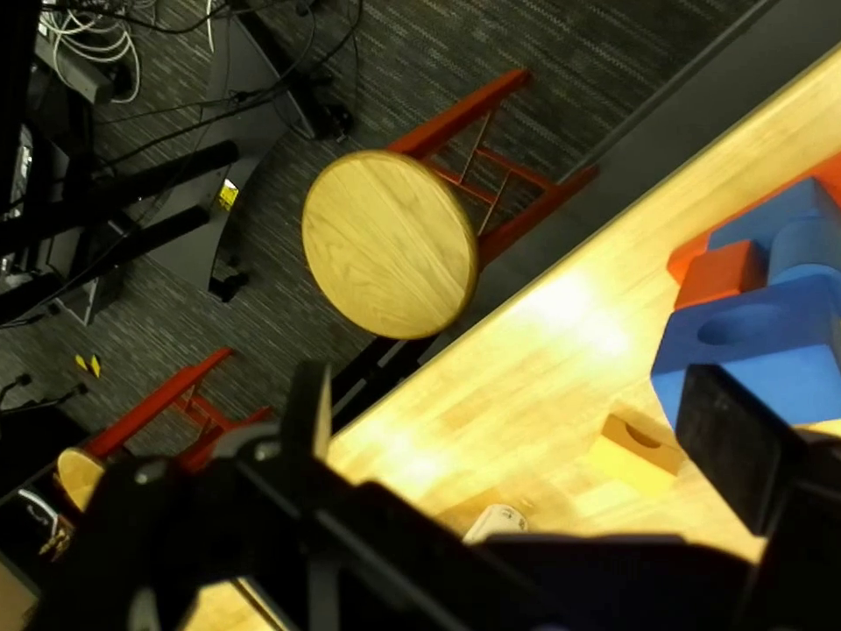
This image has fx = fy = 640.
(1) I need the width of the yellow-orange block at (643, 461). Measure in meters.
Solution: around 0.051 m
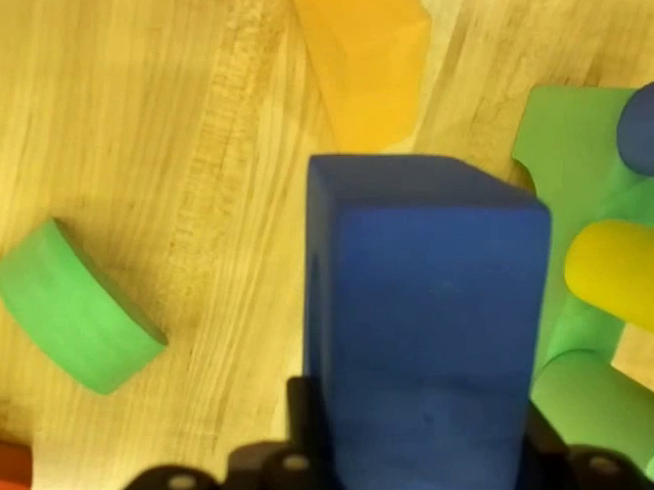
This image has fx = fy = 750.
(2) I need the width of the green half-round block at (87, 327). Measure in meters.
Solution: around 0.041 m
